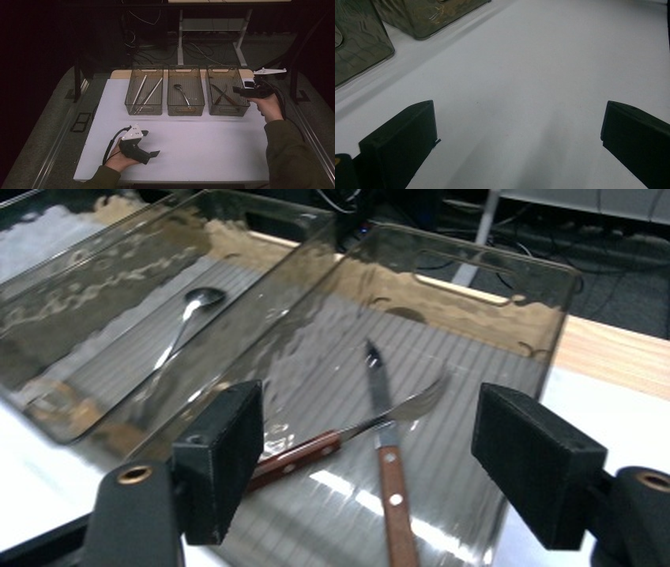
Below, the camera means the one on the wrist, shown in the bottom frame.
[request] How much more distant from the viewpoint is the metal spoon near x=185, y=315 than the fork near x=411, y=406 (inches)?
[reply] About 3.1 in
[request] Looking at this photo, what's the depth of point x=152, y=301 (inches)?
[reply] About 13.7 in
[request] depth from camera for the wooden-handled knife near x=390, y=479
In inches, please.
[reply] About 8.4 in
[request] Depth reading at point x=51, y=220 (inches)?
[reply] About 15.4 in
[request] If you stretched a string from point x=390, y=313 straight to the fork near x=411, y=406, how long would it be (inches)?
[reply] About 4.2 in
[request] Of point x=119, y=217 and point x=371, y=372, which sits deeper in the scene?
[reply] Point x=119, y=217
